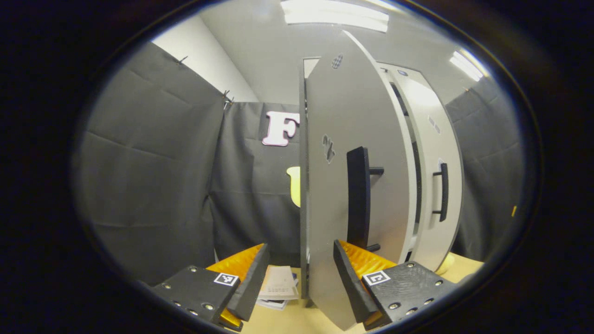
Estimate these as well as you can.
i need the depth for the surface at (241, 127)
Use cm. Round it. I'd say 101 cm.
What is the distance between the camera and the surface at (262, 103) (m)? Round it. Close to 1.12 m.
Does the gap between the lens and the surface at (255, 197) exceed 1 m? Nope
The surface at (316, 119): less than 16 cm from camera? Nope
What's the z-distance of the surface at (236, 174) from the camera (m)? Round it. I'd estimate 0.89 m.
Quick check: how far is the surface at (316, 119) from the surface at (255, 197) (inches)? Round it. About 27 in apart.
